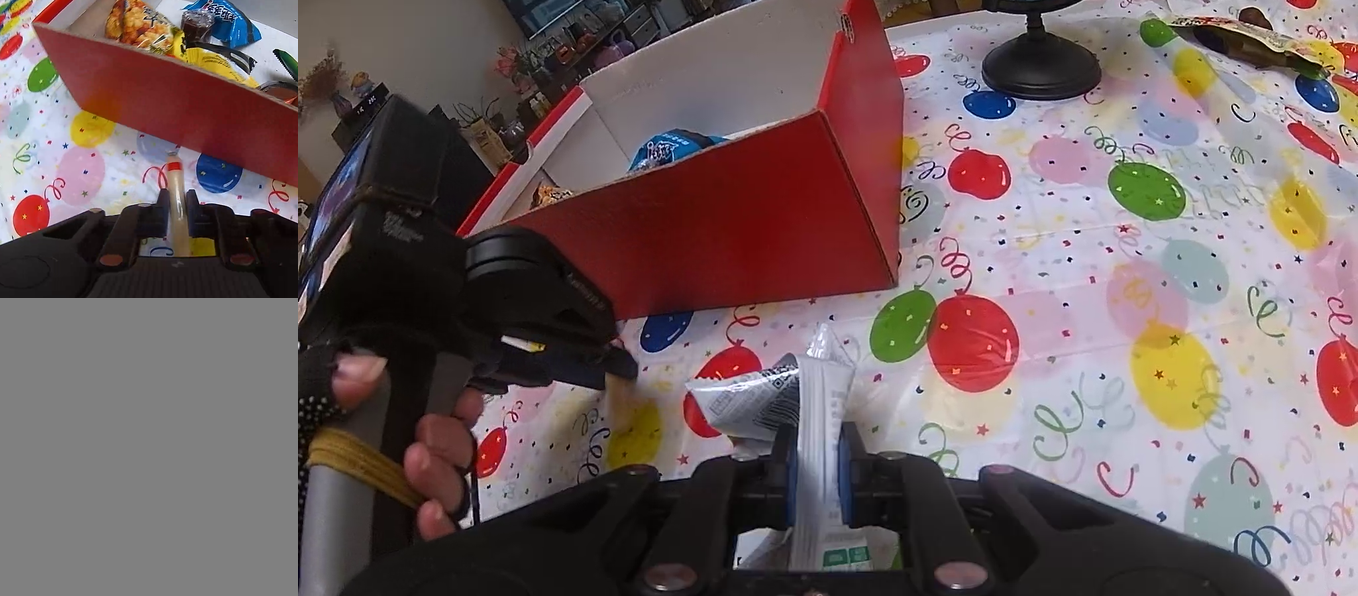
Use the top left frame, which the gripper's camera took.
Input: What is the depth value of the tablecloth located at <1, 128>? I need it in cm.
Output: 20
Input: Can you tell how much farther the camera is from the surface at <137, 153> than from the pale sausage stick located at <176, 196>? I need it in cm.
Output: 4
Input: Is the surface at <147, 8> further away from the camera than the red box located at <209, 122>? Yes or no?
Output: Yes
